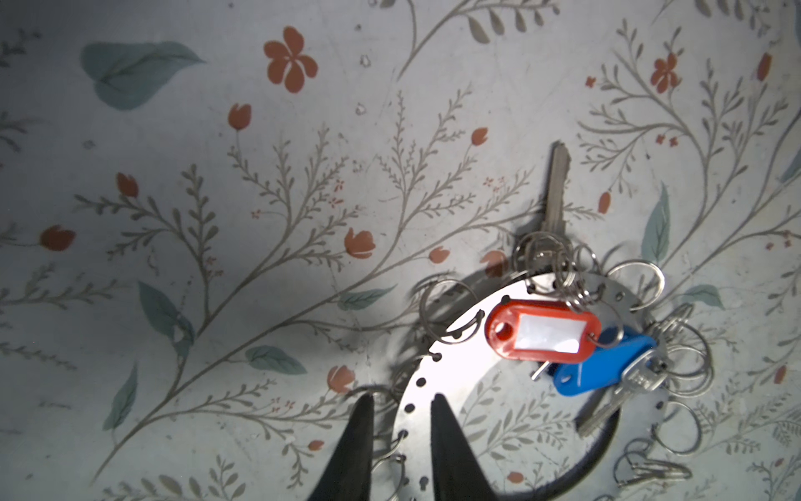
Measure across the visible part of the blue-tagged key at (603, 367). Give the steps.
Physical span ≈ 4.8 cm
Opposite edges: (556, 388), (656, 344)
Apparent span = √((656 − 556)² + (388 − 344)²) = 109 px
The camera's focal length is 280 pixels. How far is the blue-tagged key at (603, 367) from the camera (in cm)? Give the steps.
Distance = focal length × physical span / apparent span = 280 × 4.8 / 109 = 12.3 cm
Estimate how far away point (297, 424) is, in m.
0.12
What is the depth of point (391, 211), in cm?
10.6
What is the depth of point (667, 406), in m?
0.14
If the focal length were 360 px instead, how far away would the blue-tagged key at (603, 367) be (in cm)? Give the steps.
Distance = focal length × physical span / apparent span = 360 × 4.8 / 109 = 15.9 cm
